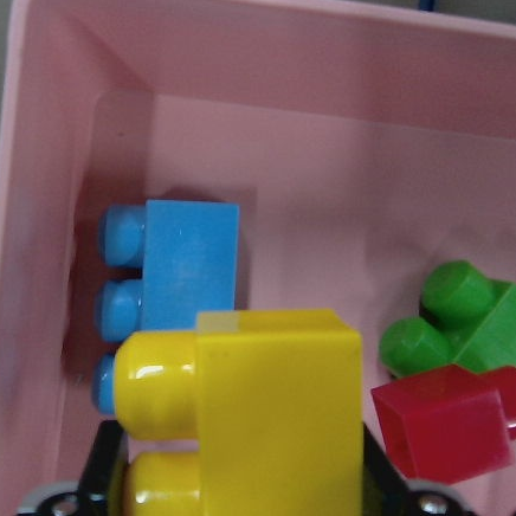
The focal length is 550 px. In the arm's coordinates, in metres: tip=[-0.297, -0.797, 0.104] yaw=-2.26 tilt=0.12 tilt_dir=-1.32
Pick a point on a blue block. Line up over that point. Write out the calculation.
Blue block: pixel (181, 243)
Where the gripper would land: (238, 442)
Error right in the image ~ -0.013 m
Error up in the image ~ 0.058 m
Image right, in the arm's axes = (cos(yaw), sin(yaw)) = (cos(-2.26), sin(-2.26)) = (-0.636, -0.772)
Image up, in the arm's axes = (-sin(yaw), cos(yaw)) = (0.772, -0.636)
Move = error right * image right + error up * image up = -0.013 * (-0.636, -0.772) + 0.058 * (0.772, -0.636) = (0.053, -0.027) m
Goal = tip + move = (-0.297, -0.797) + (0.053, -0.027) = (-0.244, -0.824) m
Length of the move = sqrt(0.053**2 + (-0.027)**2) = 0.059 m
Lined up before moving (within 0.02 m)? 0.059 >= 0.02, so no
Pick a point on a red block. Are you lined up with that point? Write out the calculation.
Red block: pixel (449, 420)
Where the gripper would land: (238, 442)
Error right in the image ~ 0.084 m
Error up in the image ~ -0.010 m, after correcting for the viewing angle (in raw pixels, the point is above the landing spot)
Image right, in the arm's axes = (cos(yaw), sin(yaw)) = (cos(-2.26), sin(-2.26)) = (-0.636, -0.772)
Image up, in the arm's axes = (-sin(yaw), cos(yaw)) = (0.772, -0.636)
Move = error right * image right + error up * image up = 0.084 * (-0.636, -0.772) + (-0.010) * (0.772, -0.636) = (-0.061, -0.058) m
Goal = tip + move = (-0.297, -0.797) + (-0.061, -0.058) = (-0.358, -0.855) m
Length of the move = sqrt((-0.061)**2 + (-0.058)**2) = 0.084 m
Lined up (within 0.02 m)? 0.084 >= 0.02, so no
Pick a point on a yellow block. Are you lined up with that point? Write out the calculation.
Yellow block: pixel (262, 385)
Where the gripper would land: (238, 442)
Error right in the image ~ 0.002 m
Error up in the image ~ 0.026 m
Image right, in the arm's axes = (cos(yaw), sin(yaw)) = (cos(-2.26), sin(-2.26)) = (-0.636, -0.772)
Image up, in the arm's axes = (-sin(yaw), cos(yaw)) = (0.772, -0.636)
Move = error right * image right + error up * image up = 0.002 * (-0.636, -0.772) + 0.026 * (0.772, -0.636) = (0.019, -0.018) m
Goal = tip + move = (-0.297, -0.797) + (0.019, -0.018) = (-0.278, -0.815) m
Length of the move = sqrt(0.019**2 + (-0.018)**2) = 0.026 m
Lined up (within 0.02 m)? 0.026 >= 0.02, so no
